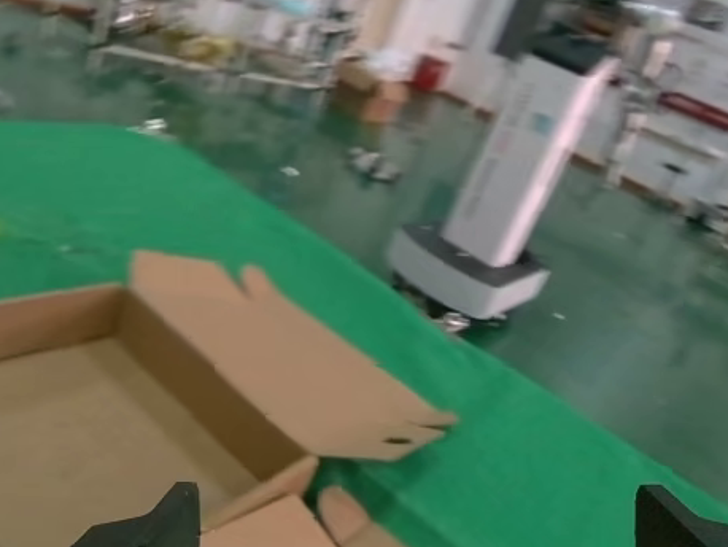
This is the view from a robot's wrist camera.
In this picture, how far from the camera is pixel (415, 169), in metres?
Answer:
4.59 m from the camera.
hey which is further back, pixel (312, 32) or pixel (282, 221)
Answer:
Looks like pixel (312, 32).
What's the depth of pixel (240, 417) in this frame, in metres?
Answer:
It's roughly 0.49 m from the lens.
Pixel (282, 221) is how far from pixel (449, 140), in metres?
Answer:
I'd say 5.02 m.
Which is nearer in depth, pixel (714, 244) or pixel (161, 371)?
Answer:
That's pixel (161, 371).
